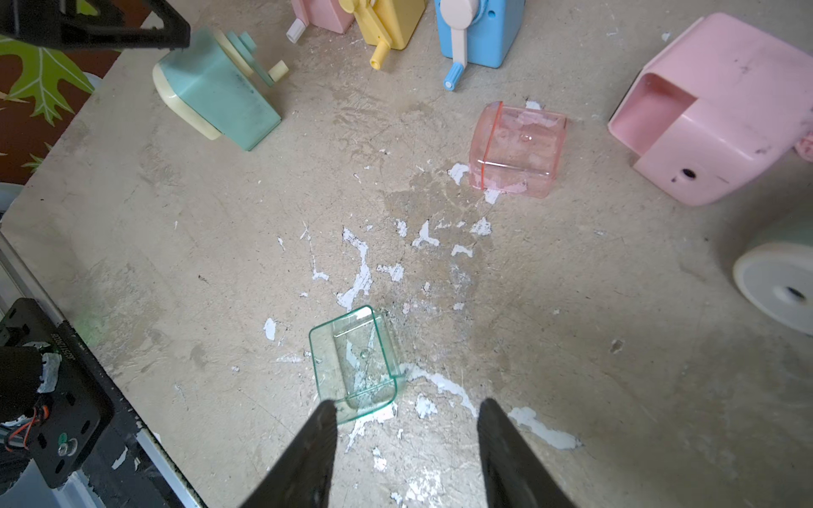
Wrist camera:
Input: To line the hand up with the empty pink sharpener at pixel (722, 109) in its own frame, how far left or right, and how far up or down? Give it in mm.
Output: The gripper should go 162 millimetres to the right and 84 millimetres up.
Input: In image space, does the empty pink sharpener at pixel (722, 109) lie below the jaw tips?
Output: No.
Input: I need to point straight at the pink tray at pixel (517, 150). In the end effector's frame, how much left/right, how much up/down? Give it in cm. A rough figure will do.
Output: Aligning the claw with the pink tray at pixel (517, 150) in the end effector's frame takes 8 centimetres to the right and 6 centimetres up.
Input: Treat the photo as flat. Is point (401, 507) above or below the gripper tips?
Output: Point (401, 507) appears below the gripper tips in the photo.
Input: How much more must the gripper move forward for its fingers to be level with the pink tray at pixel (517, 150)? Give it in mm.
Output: 144 millimetres forward.
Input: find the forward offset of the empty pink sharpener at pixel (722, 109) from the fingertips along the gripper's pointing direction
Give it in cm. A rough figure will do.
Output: 10 centimetres forward.
